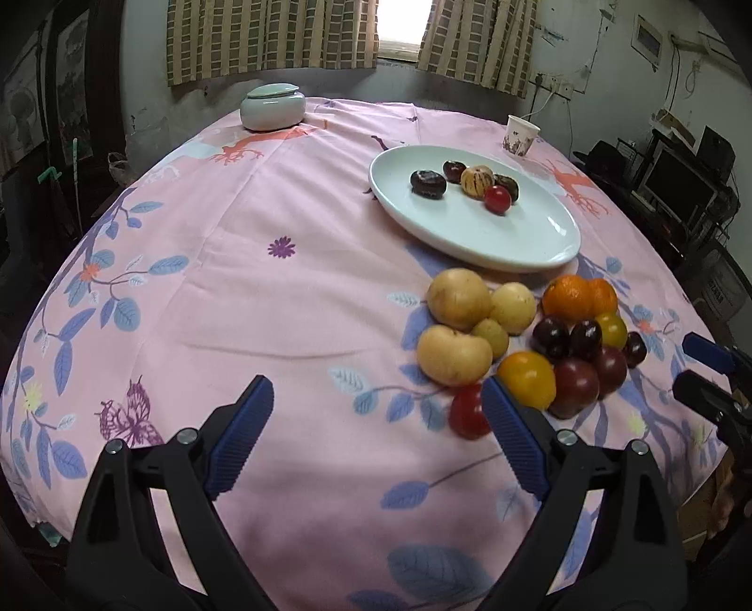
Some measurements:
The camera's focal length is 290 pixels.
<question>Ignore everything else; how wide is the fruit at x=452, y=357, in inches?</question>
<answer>approximately 1.2 in</answer>
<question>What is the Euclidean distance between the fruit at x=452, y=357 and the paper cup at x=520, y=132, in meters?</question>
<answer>approximately 0.532 m</answer>
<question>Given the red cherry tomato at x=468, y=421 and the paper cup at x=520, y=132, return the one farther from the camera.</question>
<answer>the paper cup</answer>
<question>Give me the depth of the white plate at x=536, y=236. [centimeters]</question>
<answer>approximately 29.5 cm</answer>
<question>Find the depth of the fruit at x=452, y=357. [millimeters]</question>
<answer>approximately 150 mm</answer>
